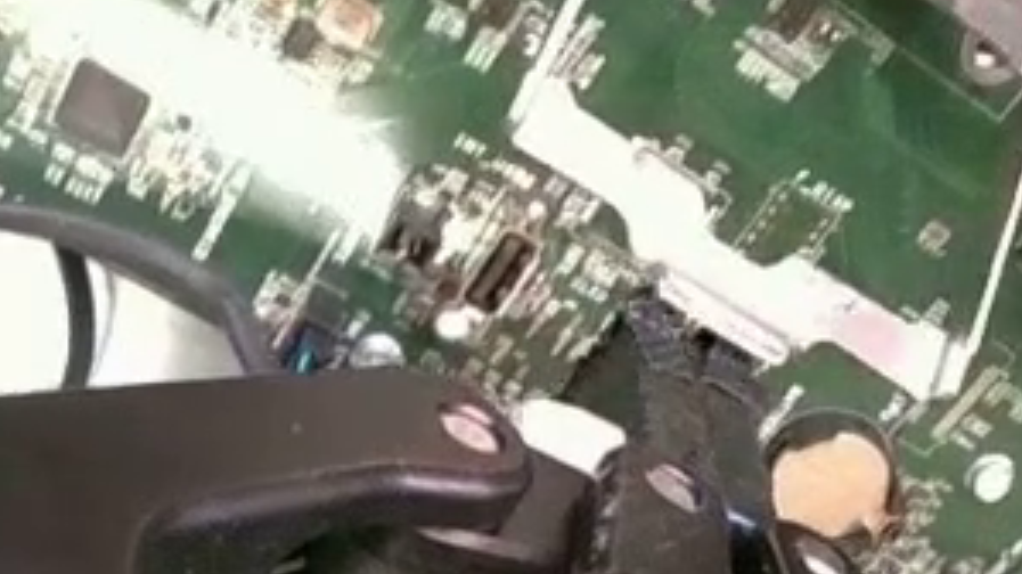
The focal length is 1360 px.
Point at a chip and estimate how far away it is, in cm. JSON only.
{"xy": [104, 107], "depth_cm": 18.9}
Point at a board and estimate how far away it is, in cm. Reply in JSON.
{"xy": [757, 39], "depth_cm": 18.6}
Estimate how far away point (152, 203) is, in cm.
19.7
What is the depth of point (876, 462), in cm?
21.5
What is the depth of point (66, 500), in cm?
8.2
